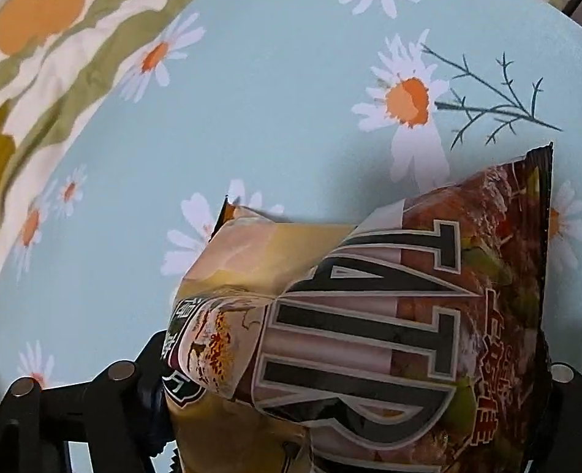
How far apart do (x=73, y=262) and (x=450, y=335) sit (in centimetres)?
20.9

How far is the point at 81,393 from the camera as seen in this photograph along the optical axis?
79 mm

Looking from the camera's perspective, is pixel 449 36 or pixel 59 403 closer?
pixel 59 403

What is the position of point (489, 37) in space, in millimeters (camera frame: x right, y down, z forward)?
(97, -99, 150)

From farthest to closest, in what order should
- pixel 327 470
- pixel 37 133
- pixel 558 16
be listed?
pixel 37 133 → pixel 558 16 → pixel 327 470

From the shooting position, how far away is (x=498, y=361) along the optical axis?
7.3 cm

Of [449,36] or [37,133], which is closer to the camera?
[449,36]

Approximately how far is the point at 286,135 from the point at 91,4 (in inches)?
23.30

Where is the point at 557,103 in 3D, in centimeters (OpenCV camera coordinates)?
(12.6, -6.2, 13.8)

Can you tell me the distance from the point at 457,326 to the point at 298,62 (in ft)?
0.509

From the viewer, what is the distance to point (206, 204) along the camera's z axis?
17.9 cm

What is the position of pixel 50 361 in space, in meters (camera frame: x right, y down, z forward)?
(-0.154, 0.081, 0.194)

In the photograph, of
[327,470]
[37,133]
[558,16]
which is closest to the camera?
[327,470]

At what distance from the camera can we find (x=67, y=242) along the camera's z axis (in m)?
0.206

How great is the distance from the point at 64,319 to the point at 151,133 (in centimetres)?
12.3

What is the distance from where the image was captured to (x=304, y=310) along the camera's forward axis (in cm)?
7.9

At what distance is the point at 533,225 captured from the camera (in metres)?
0.093

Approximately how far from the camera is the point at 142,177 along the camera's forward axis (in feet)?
0.633

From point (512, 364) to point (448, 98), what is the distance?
126 mm

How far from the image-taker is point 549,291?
0.132 metres

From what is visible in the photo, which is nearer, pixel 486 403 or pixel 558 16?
pixel 486 403

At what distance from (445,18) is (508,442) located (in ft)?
0.614

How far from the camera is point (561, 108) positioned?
0.449 feet
